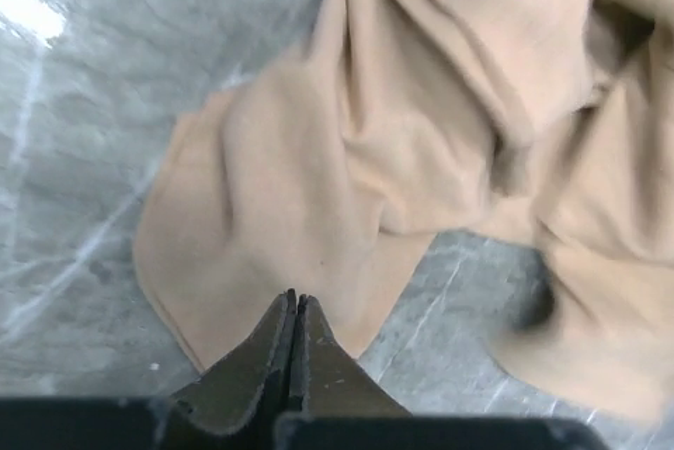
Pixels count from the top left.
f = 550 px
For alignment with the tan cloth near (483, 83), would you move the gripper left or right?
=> right
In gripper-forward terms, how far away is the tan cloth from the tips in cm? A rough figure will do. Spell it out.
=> seven centimetres
